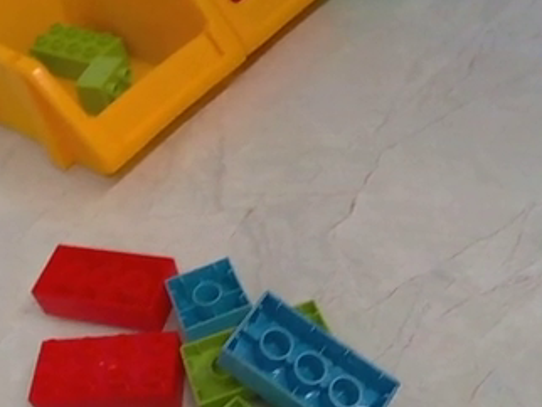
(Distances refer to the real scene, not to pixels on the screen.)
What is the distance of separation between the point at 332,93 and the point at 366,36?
0.214 feet

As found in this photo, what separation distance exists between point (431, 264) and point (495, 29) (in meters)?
0.206

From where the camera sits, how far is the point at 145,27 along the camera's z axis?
44.9 cm

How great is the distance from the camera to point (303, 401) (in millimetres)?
248

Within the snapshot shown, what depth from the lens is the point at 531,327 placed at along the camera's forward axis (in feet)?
0.940

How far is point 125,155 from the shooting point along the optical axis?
362 mm

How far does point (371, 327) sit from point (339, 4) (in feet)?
0.928

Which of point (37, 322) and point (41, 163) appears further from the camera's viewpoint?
point (41, 163)

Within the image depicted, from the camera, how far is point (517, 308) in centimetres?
29.4

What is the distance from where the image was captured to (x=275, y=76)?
1.457 feet

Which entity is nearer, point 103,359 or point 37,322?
point 103,359

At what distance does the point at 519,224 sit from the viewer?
1.079 feet

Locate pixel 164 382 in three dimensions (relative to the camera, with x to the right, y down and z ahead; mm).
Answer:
(-45, 75, 268)

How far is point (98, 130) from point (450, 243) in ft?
0.625

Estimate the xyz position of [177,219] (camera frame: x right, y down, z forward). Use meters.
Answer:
(-0.051, 0.009, 0.361)

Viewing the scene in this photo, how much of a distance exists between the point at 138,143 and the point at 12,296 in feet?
0.352

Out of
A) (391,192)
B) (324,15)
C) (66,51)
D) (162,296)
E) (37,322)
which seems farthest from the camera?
(324,15)

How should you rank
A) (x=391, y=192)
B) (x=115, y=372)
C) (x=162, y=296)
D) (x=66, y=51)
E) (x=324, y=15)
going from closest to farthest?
(x=115, y=372)
(x=162, y=296)
(x=391, y=192)
(x=66, y=51)
(x=324, y=15)

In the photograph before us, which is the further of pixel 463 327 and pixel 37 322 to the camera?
pixel 37 322

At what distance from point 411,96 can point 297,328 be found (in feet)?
0.663

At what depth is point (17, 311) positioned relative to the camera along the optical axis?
0.327 metres

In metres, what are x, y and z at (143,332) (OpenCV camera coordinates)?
(-0.060, 0.061, 0.305)

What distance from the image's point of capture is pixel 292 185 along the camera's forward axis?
36.9cm
